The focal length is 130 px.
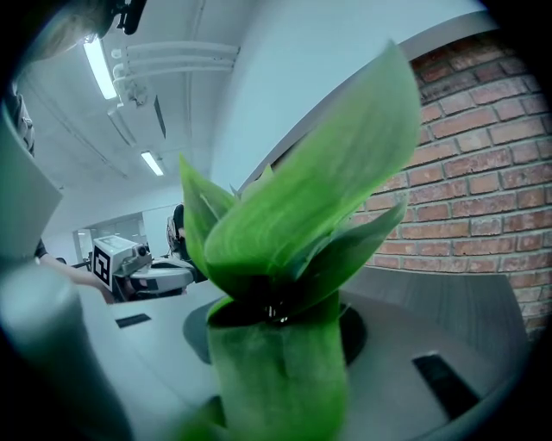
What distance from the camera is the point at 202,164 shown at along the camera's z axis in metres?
3.632

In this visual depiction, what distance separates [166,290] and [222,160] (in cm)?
215.2

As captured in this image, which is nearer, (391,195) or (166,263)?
(166,263)

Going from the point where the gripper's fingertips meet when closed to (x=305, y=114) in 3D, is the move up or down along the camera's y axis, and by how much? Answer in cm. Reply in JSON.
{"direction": "up", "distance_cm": 46.9}

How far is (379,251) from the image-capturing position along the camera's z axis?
0.439 metres

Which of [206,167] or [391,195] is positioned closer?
[391,195]

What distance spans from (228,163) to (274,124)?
1.143 m

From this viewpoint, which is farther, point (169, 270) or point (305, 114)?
point (305, 114)

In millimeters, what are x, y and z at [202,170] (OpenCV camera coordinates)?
(-2625, -1644, 4120)

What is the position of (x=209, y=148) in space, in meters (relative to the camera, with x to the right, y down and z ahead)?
(-1.758, -1.804, 2.965)

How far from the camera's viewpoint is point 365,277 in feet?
1.371

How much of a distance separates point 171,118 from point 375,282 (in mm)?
3363

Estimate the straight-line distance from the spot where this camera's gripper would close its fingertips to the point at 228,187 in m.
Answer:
1.992

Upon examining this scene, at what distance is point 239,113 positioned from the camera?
39.51 inches

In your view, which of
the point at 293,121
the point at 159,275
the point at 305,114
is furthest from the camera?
the point at 293,121

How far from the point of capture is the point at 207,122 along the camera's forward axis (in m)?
2.102

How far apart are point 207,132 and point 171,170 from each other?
2.069 metres

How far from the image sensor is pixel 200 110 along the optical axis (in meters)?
1.746

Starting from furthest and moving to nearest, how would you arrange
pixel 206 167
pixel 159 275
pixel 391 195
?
1. pixel 206 167
2. pixel 391 195
3. pixel 159 275

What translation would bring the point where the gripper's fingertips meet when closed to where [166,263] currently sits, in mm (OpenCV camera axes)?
(-196, 33, 85)

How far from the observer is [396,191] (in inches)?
13.85

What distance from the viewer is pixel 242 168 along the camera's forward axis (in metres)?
1.172

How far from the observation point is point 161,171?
9.076ft

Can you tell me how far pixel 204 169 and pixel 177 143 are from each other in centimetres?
169.9

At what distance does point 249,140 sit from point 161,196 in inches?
165.19

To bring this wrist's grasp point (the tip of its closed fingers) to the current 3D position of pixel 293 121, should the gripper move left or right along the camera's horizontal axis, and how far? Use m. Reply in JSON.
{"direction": "right", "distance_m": 0.086}

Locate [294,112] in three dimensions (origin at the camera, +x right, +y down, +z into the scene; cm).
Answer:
(8.2, -46.9, 48.6)
